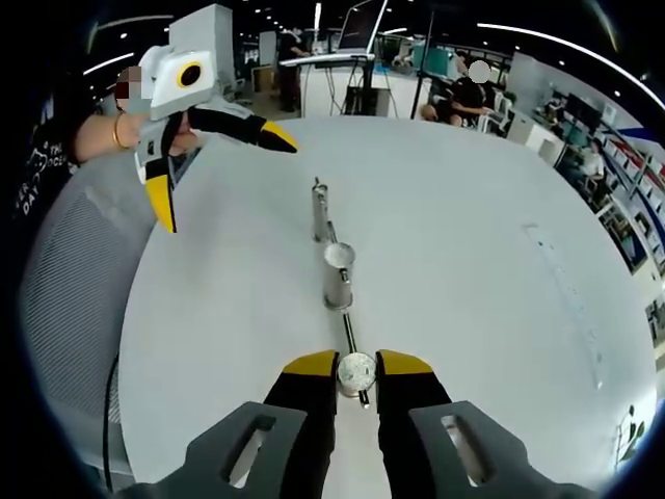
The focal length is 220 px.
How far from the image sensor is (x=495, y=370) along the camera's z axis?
149mm

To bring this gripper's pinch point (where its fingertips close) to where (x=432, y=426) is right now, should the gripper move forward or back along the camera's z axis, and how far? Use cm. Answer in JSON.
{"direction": "back", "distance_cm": 8.1}

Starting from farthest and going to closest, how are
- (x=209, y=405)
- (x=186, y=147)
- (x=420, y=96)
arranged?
(x=420, y=96) > (x=186, y=147) > (x=209, y=405)

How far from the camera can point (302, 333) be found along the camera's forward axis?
171mm

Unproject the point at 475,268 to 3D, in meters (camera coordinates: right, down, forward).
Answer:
(0.147, 0.017, 0.221)

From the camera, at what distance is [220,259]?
21.1 cm

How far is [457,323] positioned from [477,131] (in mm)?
719

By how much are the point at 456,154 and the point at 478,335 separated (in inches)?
15.75

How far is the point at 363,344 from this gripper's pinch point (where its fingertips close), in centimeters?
4.6

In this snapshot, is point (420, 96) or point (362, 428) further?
point (420, 96)

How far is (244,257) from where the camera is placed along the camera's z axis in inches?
8.44

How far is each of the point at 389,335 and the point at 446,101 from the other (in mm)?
2330

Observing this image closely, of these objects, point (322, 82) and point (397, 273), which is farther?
point (322, 82)

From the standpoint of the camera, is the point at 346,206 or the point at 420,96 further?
the point at 420,96

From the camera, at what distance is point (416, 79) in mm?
1454

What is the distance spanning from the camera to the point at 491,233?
259mm

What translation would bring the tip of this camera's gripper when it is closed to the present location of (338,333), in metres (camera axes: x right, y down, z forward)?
(-0.011, 0.004, 0.048)

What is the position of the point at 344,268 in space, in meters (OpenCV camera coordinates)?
(-0.001, 0.009, 0.135)

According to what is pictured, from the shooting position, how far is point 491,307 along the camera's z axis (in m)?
0.191

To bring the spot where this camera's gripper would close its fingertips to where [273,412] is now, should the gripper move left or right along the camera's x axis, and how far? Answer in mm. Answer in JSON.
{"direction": "left", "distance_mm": 27}

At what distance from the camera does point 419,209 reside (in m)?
0.276

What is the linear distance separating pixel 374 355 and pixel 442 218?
19.4 centimetres

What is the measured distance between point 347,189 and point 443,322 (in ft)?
0.673

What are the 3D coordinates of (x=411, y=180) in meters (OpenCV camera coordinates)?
(0.102, -0.113, 0.319)

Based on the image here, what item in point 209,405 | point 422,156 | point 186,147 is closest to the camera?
point 209,405

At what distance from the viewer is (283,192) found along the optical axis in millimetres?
283

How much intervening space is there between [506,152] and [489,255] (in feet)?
1.724
